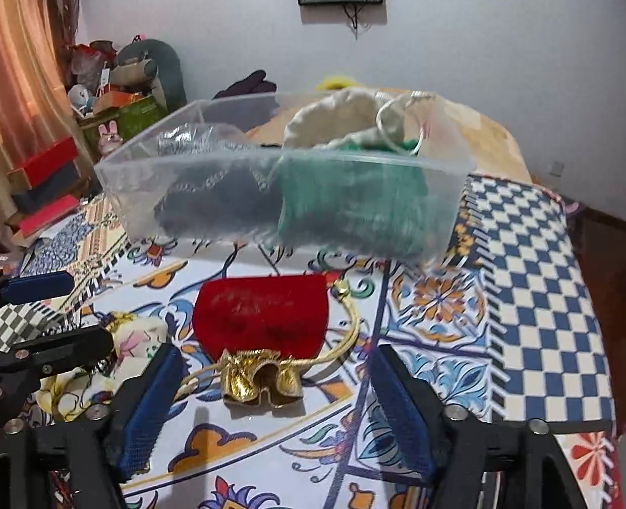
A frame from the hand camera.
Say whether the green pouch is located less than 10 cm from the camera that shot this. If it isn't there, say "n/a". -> Nope
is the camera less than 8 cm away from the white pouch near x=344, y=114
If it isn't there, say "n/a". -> Nope
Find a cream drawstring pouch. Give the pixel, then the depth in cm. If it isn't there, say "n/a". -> x=132, y=341, 13.6 cm
